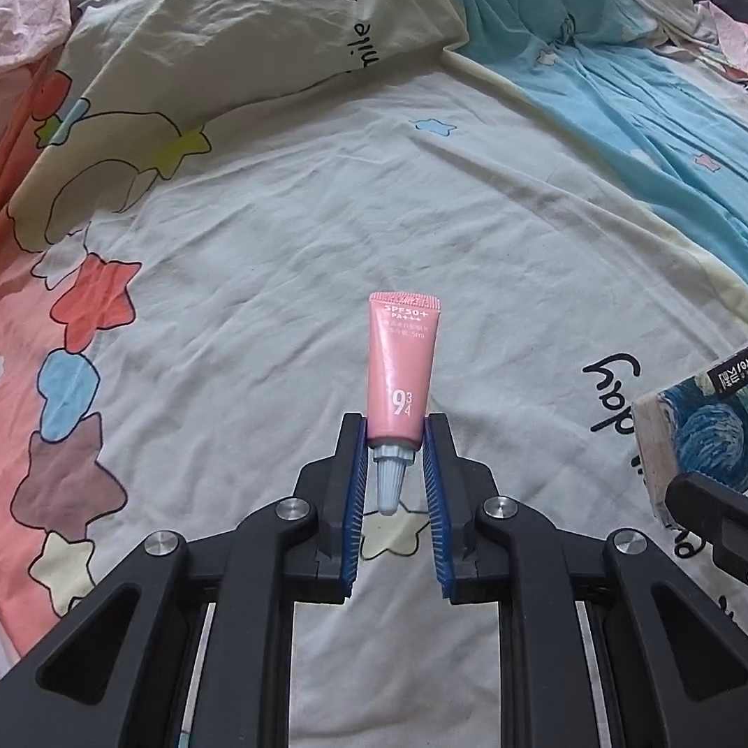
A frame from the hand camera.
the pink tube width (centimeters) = 1.7
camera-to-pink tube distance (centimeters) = 13.6
